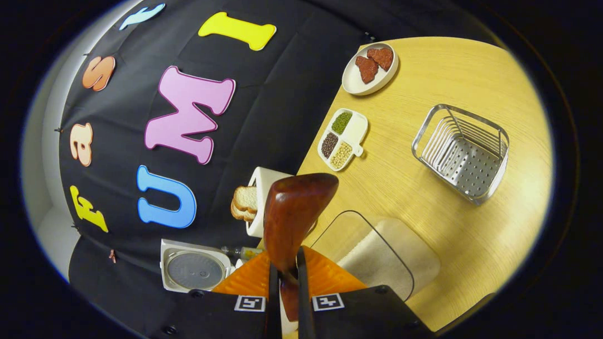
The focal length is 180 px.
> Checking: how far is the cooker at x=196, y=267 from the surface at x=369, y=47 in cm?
90.5 cm.
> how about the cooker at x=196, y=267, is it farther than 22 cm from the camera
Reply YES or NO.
YES.
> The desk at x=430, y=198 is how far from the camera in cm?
21.1 cm.
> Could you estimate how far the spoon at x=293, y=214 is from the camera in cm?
8.6 cm.
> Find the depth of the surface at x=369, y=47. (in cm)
36.2 cm.
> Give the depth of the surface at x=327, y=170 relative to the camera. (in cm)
48.5 cm.
